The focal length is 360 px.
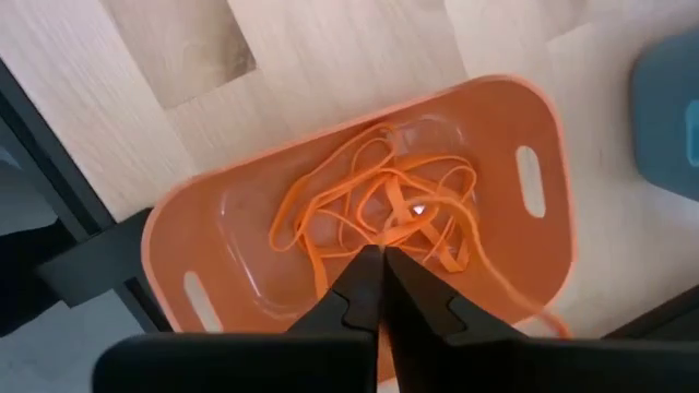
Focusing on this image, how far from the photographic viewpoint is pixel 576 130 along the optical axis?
0.658 ft

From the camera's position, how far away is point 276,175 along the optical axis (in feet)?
0.555

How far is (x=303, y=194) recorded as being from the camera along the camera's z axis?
173 mm

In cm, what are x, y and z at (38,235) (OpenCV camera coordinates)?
(-14.1, 1.7, 15.9)

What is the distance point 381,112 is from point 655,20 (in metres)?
0.177

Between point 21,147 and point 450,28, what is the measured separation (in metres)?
0.201

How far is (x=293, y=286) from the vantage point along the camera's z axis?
182mm

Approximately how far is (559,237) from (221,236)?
0.492 ft

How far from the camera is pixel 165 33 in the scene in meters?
0.151

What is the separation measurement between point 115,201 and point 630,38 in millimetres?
280

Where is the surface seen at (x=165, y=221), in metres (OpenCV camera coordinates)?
(-0.060, 0.008, 0.115)

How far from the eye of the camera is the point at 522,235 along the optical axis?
6.57 inches

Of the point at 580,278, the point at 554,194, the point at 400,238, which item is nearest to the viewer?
the point at 554,194

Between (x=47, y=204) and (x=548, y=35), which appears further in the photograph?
(x=548, y=35)

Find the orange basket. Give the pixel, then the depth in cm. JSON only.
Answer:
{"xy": [360, 230], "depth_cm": 17.0}

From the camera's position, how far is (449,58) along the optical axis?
0.177 metres

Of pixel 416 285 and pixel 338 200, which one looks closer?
pixel 416 285

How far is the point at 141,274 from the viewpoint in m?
0.166
